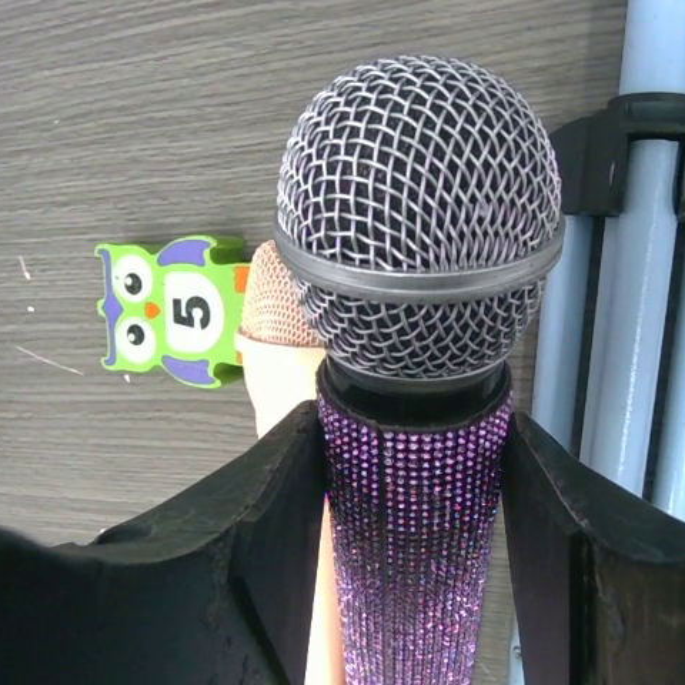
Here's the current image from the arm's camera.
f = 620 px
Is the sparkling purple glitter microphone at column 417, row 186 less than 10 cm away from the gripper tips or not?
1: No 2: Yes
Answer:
2
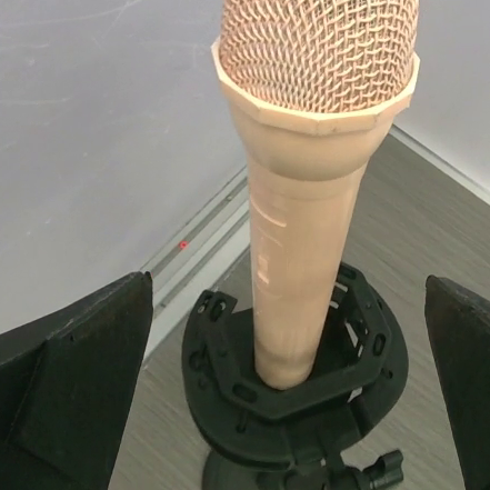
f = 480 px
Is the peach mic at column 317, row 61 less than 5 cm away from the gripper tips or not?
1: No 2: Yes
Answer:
1
